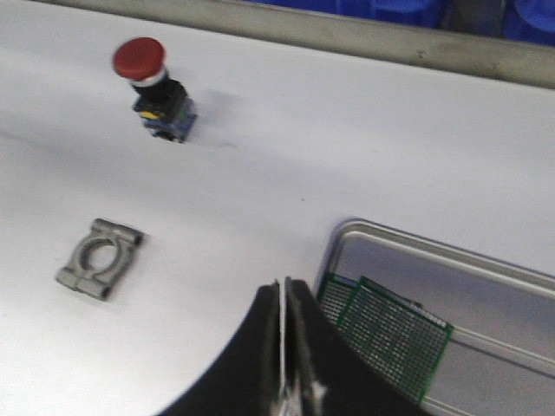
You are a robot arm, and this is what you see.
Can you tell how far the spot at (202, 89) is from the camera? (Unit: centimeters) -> approximately 38.6cm
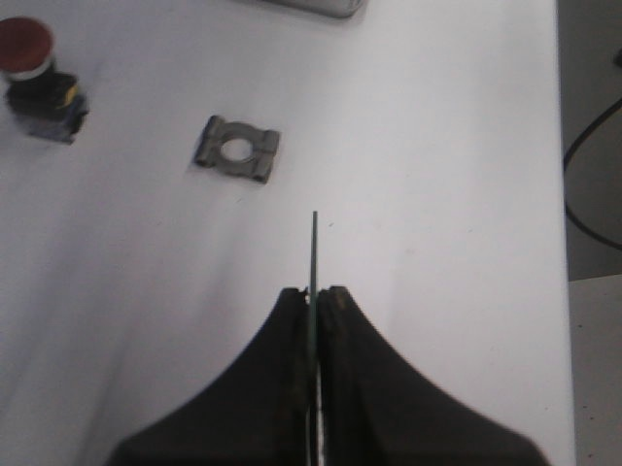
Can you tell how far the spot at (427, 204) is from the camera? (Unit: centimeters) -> approximately 34.2cm
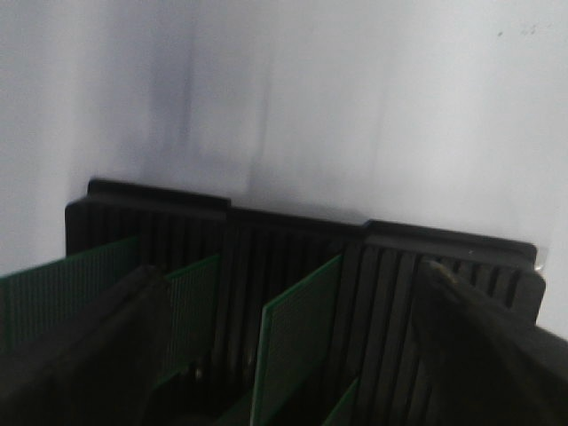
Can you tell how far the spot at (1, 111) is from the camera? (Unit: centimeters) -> approximately 29.1cm
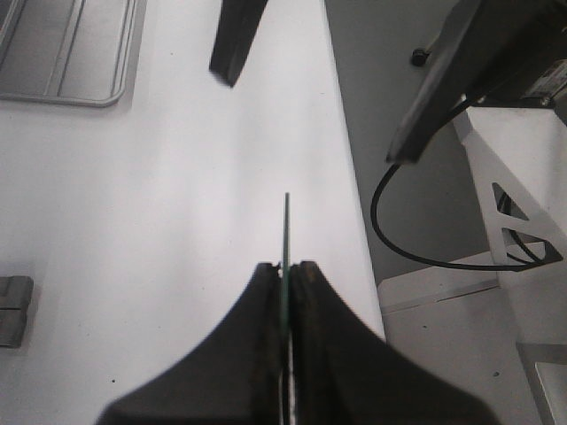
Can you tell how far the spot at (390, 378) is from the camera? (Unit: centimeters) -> approximately 6.5cm
